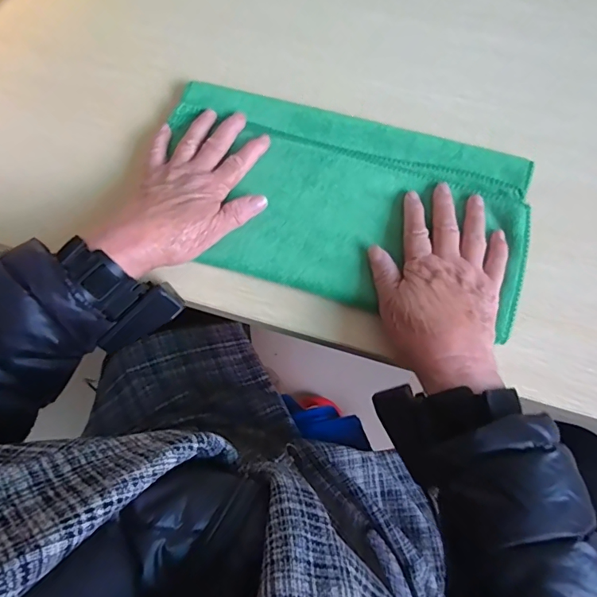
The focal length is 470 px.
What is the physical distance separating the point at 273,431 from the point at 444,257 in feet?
0.801

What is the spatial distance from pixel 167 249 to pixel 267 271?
0.271 feet

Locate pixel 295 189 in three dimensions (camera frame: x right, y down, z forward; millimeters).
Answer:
(-3, -96, 415)

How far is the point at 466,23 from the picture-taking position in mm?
491

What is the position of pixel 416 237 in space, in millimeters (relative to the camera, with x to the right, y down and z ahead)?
(94, -49, 377)

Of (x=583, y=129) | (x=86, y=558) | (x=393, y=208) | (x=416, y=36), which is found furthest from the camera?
(x=416, y=36)

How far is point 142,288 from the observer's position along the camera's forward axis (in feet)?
1.215

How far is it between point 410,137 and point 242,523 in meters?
0.358

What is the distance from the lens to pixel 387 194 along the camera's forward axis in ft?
1.347

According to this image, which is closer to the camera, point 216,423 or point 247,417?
point 216,423

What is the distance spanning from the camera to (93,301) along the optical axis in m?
0.350

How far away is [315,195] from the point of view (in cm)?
41.2

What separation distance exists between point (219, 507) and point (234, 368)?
33.5 centimetres

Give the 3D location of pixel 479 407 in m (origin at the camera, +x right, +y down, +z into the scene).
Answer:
(0.112, 0.067, 0.288)

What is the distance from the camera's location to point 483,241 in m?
0.374

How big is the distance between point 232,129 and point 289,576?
36.3 centimetres

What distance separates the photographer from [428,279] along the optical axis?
35.6 cm

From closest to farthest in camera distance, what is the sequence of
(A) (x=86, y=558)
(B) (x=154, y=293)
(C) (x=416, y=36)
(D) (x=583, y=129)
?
(A) (x=86, y=558) → (B) (x=154, y=293) → (D) (x=583, y=129) → (C) (x=416, y=36)

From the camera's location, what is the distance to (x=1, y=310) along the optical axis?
31.0 centimetres

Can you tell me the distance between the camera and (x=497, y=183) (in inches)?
16.24

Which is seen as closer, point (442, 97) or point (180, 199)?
point (180, 199)

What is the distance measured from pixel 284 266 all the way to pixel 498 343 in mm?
182
